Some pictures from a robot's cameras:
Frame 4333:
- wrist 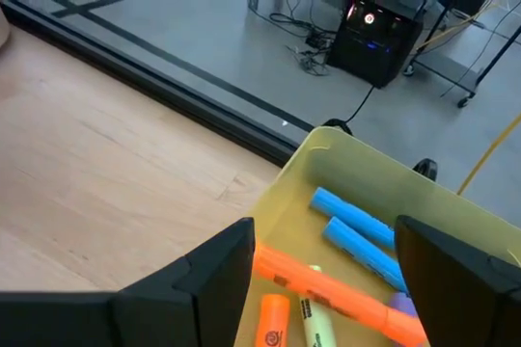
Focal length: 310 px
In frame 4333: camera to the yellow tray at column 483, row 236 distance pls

23.8 centimetres.

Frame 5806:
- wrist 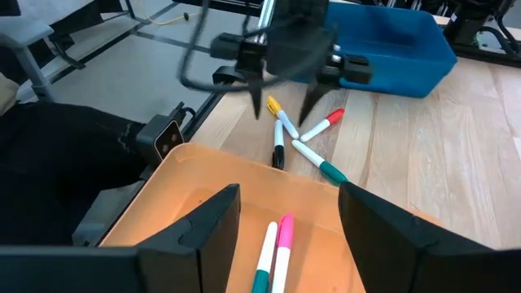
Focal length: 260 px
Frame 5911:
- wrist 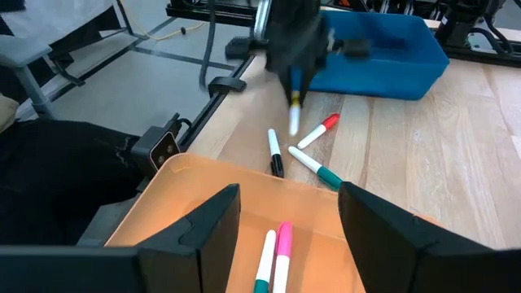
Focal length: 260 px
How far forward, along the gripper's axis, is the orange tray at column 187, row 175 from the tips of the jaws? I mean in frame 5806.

15.9 centimetres.

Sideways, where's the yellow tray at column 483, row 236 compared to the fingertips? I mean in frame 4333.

Right: 13.7 centimetres.

